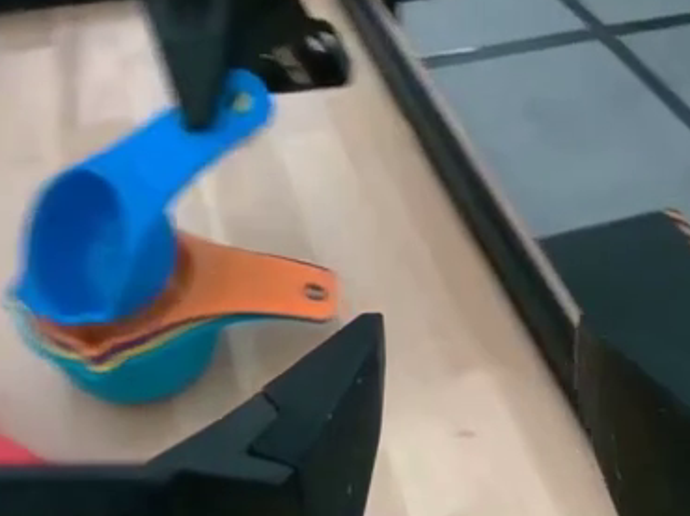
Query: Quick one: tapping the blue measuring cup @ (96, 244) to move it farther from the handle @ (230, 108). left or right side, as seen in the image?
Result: right
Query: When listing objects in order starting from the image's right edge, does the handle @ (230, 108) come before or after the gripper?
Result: after
